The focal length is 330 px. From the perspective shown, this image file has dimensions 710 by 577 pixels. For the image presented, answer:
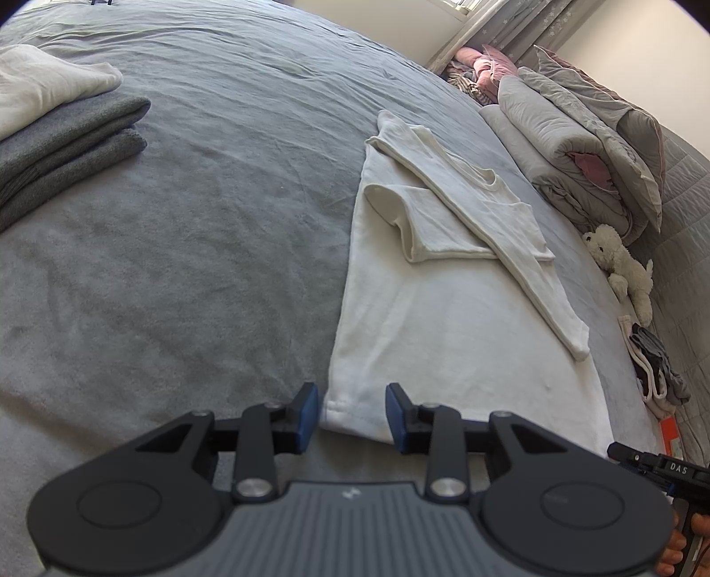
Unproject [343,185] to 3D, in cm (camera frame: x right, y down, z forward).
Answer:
(-0.6, -10.8, 26.9)

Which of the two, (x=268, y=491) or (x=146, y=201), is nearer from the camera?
(x=268, y=491)

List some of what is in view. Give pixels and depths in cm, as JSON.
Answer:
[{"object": "white long-sleeved shirt", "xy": [448, 311], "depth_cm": 24.1}, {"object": "grey bed", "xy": [187, 249], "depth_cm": 16.3}, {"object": "white soft toy", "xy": [622, 266], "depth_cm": 64.4}]

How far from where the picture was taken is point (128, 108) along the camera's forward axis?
0.159m

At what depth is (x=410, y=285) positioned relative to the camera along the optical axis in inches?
9.24

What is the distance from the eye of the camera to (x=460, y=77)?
1.590m

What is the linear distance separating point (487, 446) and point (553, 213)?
31.95 inches

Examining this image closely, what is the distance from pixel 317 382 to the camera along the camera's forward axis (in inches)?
6.40

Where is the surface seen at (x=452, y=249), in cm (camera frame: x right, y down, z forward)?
(9.1, -5.6, 28.1)

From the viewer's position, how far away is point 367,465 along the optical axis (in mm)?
149

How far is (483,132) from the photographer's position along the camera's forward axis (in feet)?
2.745

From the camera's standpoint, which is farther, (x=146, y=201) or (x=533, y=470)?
(x=146, y=201)

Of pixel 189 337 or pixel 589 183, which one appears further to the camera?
pixel 589 183

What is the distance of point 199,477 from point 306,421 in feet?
0.164

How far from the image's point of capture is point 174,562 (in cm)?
3.7

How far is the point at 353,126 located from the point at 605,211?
0.851 meters

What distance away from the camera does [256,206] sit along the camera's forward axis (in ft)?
0.671

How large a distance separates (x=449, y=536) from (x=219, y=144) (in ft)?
0.897
